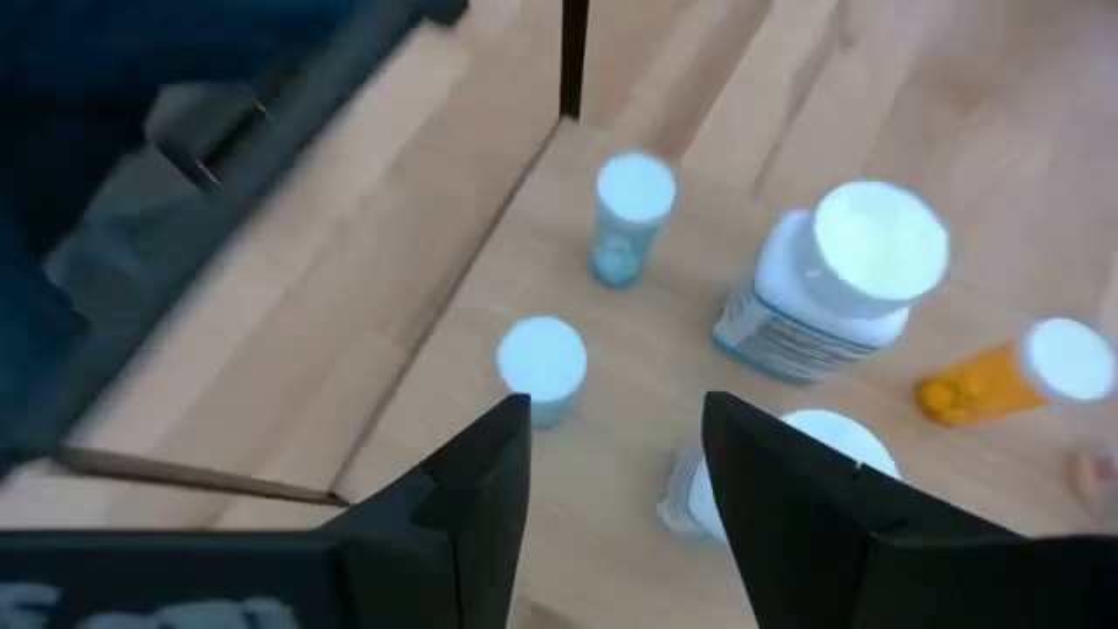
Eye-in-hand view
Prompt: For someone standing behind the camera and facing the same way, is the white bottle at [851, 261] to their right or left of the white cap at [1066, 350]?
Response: Left.

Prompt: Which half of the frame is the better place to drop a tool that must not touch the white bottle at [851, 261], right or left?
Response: Left.

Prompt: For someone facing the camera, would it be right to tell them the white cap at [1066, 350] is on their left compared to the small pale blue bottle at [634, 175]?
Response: Yes.

